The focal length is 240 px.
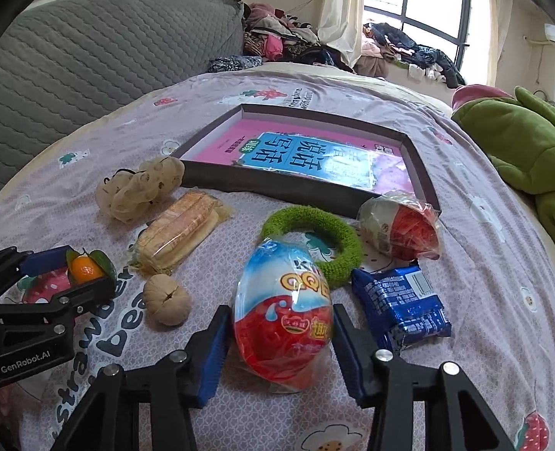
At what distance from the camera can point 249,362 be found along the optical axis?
85 mm

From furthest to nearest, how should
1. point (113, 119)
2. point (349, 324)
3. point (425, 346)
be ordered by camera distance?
point (113, 119) > point (425, 346) > point (349, 324)

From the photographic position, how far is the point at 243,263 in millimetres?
167

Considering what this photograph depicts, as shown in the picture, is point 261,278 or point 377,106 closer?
point 261,278

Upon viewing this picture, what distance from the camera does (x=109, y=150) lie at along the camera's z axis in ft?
1.056

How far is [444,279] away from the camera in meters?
0.166

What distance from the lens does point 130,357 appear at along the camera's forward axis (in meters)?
0.105

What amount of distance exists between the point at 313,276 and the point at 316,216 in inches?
3.65

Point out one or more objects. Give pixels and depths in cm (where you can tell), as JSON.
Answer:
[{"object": "shallow dark box", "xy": [284, 188], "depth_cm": 22.6}, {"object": "beige mesh scrunchie", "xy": [138, 188]}, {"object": "green blanket", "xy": [534, 154]}, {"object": "egg-shaped snack pack", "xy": [284, 307], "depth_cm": 8.9}, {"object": "walnut", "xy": [167, 300], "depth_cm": 11.6}, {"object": "wrapped wafer pack", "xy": [184, 231], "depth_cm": 16.8}]

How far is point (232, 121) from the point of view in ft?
1.229

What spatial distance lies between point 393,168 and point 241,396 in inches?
12.81

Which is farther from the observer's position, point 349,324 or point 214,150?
point 214,150

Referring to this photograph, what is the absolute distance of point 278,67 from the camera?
1.174m

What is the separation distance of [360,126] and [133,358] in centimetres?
42.7

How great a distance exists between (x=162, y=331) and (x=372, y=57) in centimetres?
280.1

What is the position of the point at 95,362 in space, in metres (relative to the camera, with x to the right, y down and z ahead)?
(-0.119, 0.083, 0.098)

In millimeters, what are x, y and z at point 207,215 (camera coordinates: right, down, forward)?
(-57, -9, 187)

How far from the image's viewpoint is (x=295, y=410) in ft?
0.305
